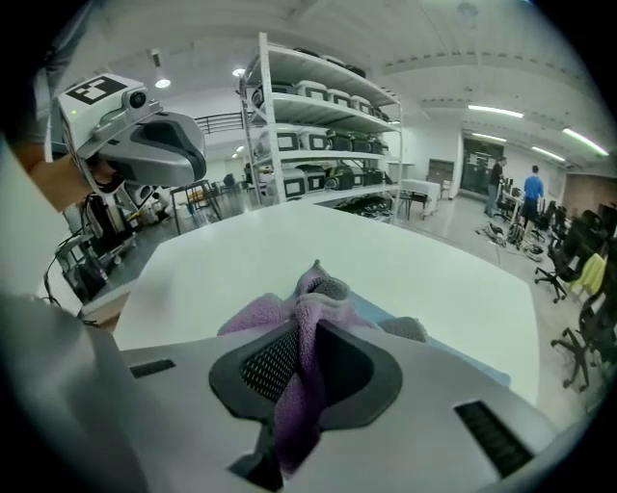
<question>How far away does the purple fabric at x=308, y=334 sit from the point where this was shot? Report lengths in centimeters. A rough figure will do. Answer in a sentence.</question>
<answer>The photo places the purple fabric at x=308, y=334 at a depth of 9 centimeters.</answer>
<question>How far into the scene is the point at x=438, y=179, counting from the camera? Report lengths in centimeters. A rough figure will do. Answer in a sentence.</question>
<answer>Seen from the camera, the point at x=438, y=179 lies at a depth of 362 centimeters.</answer>
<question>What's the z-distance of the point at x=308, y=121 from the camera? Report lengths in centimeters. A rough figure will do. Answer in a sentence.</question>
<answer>The distance from the camera to the point at x=308, y=121 comes out to 132 centimeters.</answer>
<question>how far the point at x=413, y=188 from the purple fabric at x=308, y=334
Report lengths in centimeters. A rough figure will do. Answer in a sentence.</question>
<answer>The distance of the point at x=413, y=188 from the purple fabric at x=308, y=334 is about 306 centimeters.</answer>
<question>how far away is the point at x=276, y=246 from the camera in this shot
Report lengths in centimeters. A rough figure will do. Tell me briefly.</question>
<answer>The depth of the point at x=276, y=246 is 29 centimeters.</answer>
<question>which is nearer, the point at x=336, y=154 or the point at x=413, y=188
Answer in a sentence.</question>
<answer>In the comparison between the point at x=336, y=154 and the point at x=413, y=188, the closer to the camera is the point at x=336, y=154.</answer>
